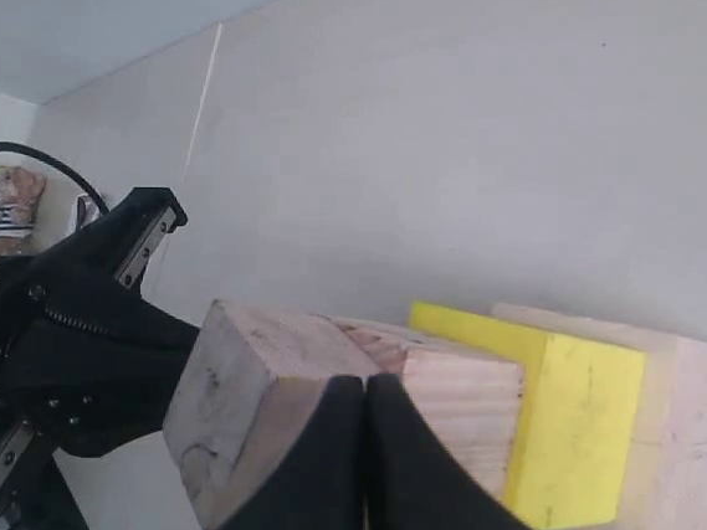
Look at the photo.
What depth would a depth sensor at the camera report for the spot at pixel 256,199 in inches?
=> 25.8 inches.
If I'm looking through this camera, how far away is the spot at pixel 162,149 in inches?
=> 36.5 inches.
Say which is more distant from the camera: the spot at pixel 359,282 or the spot at pixel 113,6.
=> The spot at pixel 113,6.
Measure the straight-line distance from the spot at pixel 583,13 to the spot at pixel 359,282. Give it in inches.
=> 9.6 inches.
Would you say the spot at pixel 198,222 or the spot at pixel 583,13 is farther from the camera?
=> The spot at pixel 198,222.
Estimate how far from the lens the spot at pixel 435,21 is. Give it in inches.
=> 18.9 inches.
How far off is the spot at pixel 198,222 from the spot at pixel 162,149 in inches?
=> 8.9 inches.
